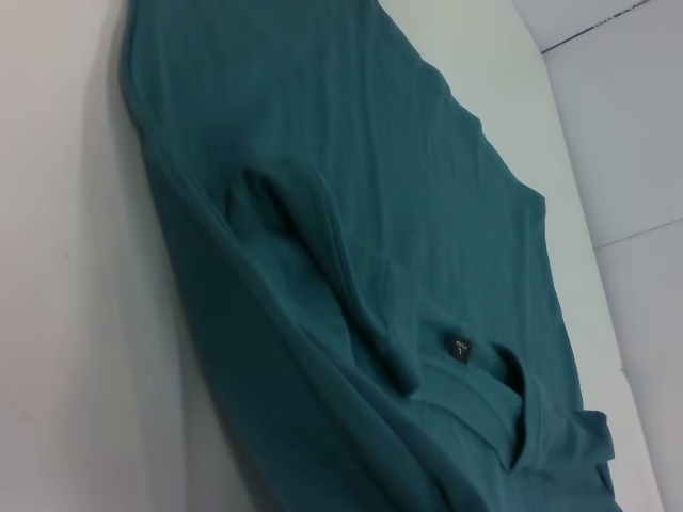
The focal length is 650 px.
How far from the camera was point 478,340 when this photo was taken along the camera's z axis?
42.2cm

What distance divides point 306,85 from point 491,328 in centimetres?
22.6

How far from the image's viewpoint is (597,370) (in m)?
0.721

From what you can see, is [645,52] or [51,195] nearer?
[51,195]

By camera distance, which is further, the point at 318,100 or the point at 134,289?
the point at 318,100

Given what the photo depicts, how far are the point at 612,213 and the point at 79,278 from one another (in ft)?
2.981

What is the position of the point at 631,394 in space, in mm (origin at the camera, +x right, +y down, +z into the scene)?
(380, 172, 843)

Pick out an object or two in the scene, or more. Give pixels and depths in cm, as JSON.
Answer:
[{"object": "shirt", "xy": [352, 245], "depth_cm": 32.8}]

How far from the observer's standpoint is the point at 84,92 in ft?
0.716

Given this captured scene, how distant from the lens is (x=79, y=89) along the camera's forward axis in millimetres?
217

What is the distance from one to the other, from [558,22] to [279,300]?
0.995 meters

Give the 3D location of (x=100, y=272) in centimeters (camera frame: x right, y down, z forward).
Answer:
(-7.2, 0.4, 20.1)

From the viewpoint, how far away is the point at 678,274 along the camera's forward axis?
87.5 cm

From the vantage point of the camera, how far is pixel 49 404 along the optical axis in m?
0.174

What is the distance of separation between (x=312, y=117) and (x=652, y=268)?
720 mm

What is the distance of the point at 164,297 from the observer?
21.9 cm

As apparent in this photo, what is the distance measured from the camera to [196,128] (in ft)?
0.842

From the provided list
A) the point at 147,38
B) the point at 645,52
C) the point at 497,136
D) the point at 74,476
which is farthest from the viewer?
the point at 645,52
